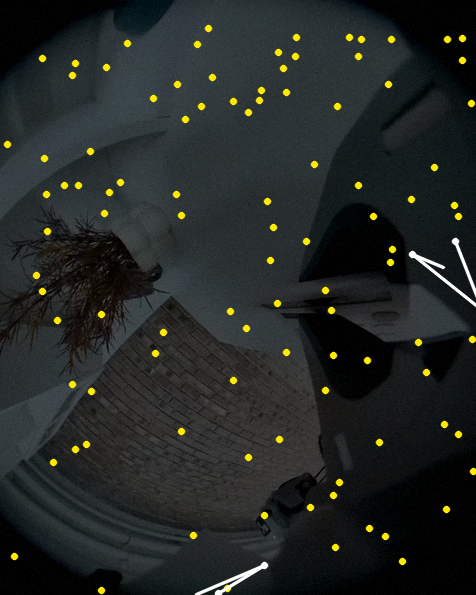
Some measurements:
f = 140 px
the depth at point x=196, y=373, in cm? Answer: 77.6 centimetres
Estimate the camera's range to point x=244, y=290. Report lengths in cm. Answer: 21.1 centimetres
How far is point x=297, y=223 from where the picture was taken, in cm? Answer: 9.2 centimetres
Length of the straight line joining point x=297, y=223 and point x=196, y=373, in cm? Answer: 90.2 centimetres
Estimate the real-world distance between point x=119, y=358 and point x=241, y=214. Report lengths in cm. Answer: 93.4 centimetres
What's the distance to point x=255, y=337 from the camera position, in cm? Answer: 34.6 centimetres
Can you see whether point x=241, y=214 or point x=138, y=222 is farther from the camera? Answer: point x=138, y=222
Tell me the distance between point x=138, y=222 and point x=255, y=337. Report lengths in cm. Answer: 33.8 centimetres
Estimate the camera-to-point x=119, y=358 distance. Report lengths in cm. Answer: 62.8 centimetres
